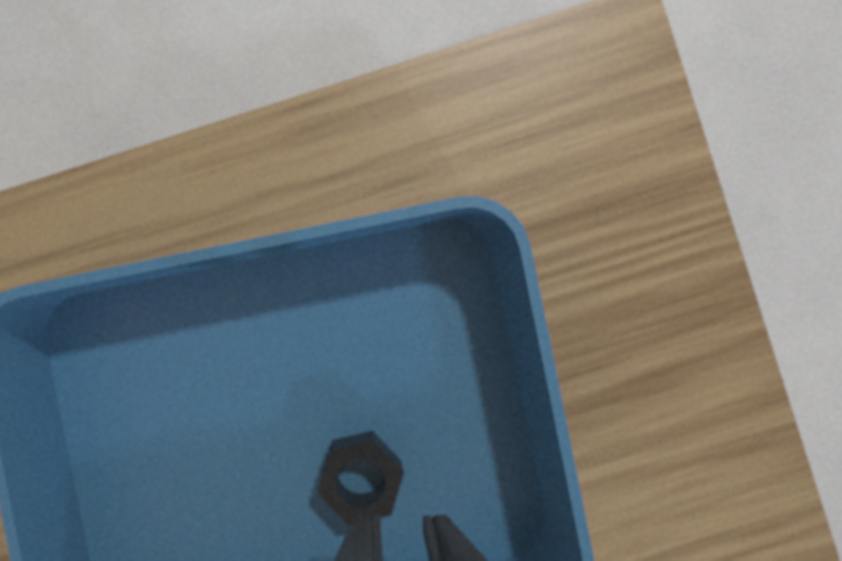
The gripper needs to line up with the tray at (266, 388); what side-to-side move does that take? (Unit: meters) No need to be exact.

left: 0.04

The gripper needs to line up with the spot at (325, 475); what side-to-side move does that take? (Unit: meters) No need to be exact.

left: 0.02

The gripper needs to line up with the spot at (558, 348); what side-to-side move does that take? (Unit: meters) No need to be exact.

right: 0.06

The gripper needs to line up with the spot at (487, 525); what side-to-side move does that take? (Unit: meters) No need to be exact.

right: 0.03

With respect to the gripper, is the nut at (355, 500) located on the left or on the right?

left

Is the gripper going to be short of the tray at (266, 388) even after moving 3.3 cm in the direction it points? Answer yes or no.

Yes

